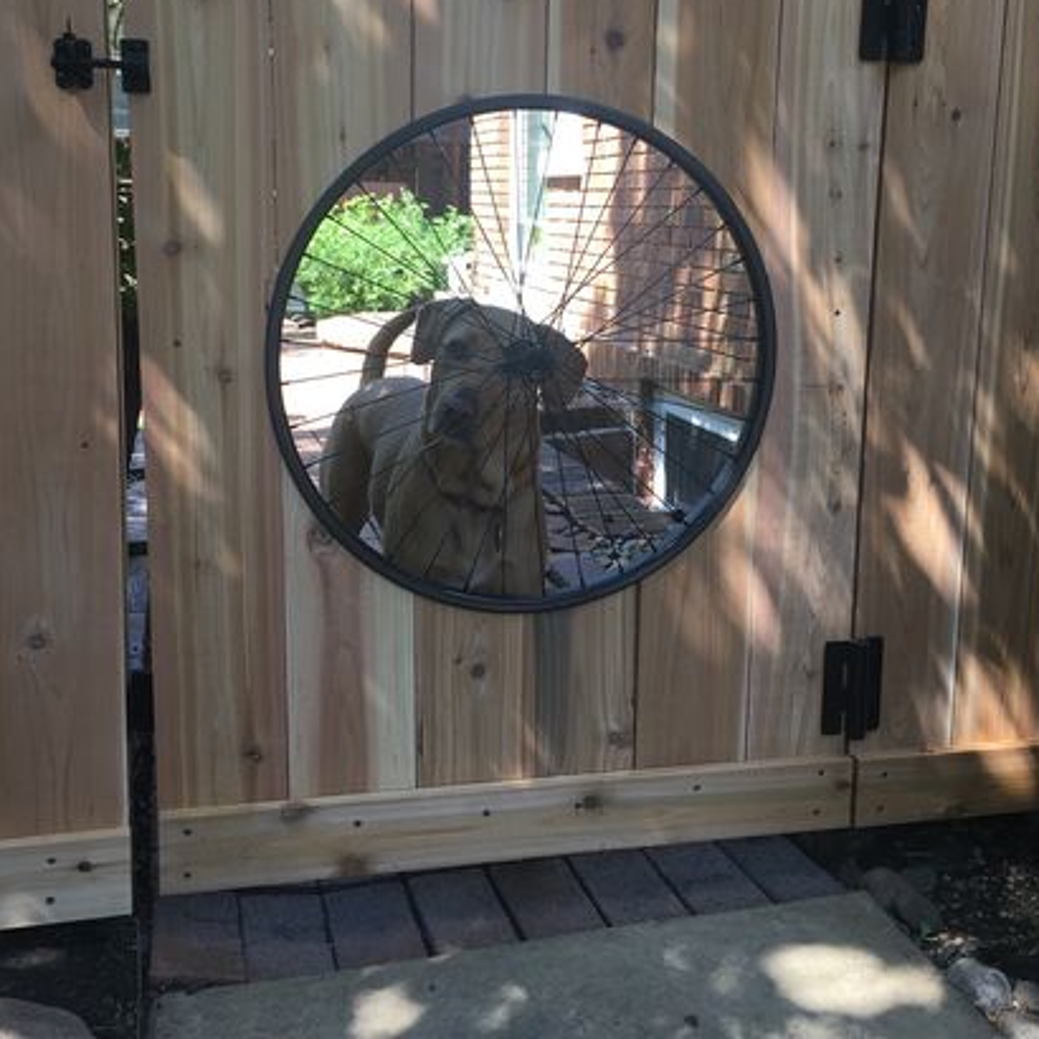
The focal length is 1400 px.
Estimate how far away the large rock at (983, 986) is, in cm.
231.2
